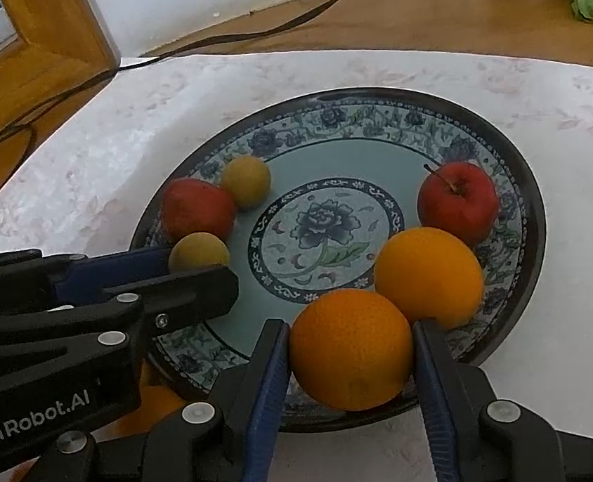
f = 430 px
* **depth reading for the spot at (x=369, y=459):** 4.9 in
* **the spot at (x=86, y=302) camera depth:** 5.8 in
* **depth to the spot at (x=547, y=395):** 4.6 in
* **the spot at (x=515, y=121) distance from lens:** 8.0 in
